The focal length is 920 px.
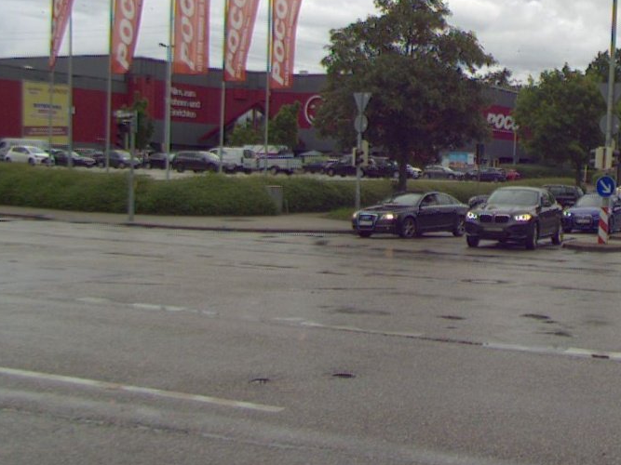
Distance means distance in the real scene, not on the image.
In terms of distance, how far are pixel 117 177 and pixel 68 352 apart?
28168mm

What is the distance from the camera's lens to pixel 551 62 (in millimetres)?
55533

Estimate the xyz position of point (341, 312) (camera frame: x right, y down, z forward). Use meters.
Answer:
(0.34, 0.81, 9.80)

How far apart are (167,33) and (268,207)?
733cm

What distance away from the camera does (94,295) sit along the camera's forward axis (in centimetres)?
1076

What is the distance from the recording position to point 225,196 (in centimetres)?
3516

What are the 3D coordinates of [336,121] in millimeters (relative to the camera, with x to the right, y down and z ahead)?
(1099, -4162, 36062)

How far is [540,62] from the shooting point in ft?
181

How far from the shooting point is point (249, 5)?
123 ft

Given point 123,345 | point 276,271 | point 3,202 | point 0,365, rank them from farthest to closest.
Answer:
point 3,202
point 276,271
point 123,345
point 0,365

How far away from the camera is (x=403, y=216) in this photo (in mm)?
27550

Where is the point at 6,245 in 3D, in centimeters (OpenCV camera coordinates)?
(-498, 20, 1677)

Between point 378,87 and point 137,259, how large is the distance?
66.5ft

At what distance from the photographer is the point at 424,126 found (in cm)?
3867

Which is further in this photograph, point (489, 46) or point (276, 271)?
point (489, 46)

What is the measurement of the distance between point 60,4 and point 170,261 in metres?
25.6

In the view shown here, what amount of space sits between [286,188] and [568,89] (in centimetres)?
2661

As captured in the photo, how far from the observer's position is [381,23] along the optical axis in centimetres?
3574

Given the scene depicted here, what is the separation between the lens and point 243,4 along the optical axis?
37516 mm

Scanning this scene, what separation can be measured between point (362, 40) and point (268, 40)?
16.0 ft

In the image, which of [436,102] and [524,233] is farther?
[436,102]

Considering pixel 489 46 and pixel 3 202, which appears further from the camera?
pixel 489 46

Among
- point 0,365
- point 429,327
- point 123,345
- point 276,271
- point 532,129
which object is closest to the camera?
point 0,365
